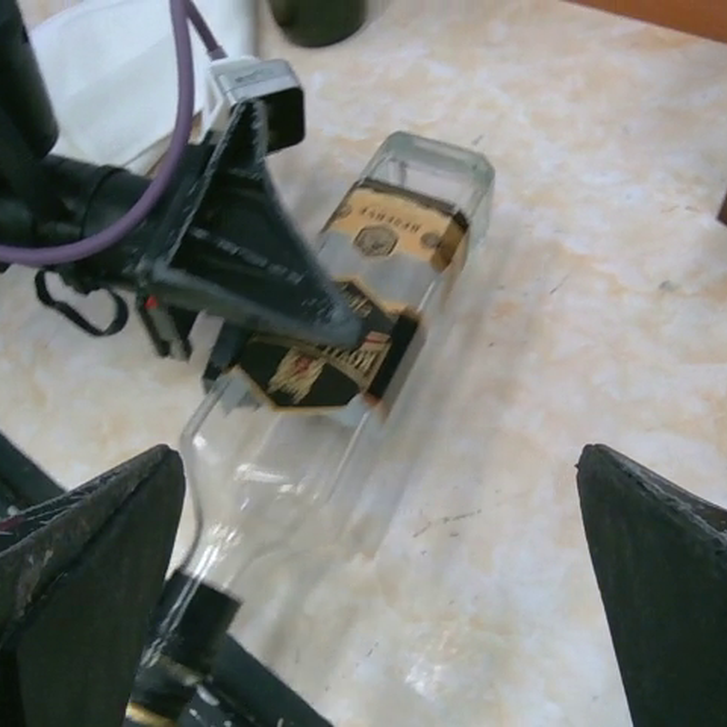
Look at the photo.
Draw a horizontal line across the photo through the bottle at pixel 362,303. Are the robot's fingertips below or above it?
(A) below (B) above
(A)
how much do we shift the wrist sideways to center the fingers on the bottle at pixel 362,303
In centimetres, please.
Left 1.1cm
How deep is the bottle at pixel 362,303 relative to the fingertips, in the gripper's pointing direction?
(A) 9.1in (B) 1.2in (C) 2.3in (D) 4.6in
(D)
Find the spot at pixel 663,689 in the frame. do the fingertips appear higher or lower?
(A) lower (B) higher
(B)
